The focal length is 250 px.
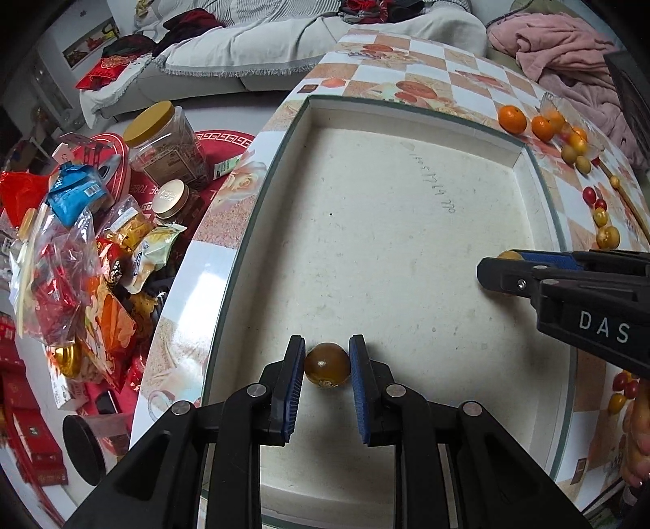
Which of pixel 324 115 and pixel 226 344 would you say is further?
pixel 324 115

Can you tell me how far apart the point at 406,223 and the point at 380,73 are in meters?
0.258

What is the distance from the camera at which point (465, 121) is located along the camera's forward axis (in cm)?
16.3

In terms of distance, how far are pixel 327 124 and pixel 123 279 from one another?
1.146 ft

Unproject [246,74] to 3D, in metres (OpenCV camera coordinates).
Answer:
(-0.350, -0.876, 0.775)

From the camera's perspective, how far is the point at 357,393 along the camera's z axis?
88 mm

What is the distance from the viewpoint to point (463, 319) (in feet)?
0.452

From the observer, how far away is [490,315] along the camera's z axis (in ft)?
0.450

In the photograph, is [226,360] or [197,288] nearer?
[226,360]

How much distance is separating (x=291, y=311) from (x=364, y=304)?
0.043 metres

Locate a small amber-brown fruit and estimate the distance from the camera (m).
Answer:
[327,365], 0.114 m

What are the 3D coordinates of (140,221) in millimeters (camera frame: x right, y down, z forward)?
(-319, -97, 333)

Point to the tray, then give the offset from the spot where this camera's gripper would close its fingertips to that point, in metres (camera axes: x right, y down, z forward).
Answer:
(406, 134), offset (0.073, -0.165, 0.063)

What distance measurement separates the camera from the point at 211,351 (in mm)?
107

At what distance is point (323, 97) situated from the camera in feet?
0.574

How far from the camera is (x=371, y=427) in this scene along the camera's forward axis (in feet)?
0.220

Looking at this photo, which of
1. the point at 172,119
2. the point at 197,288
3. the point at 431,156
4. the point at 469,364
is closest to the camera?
the point at 469,364

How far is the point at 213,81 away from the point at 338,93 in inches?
44.36

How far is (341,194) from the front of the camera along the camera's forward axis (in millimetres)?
173
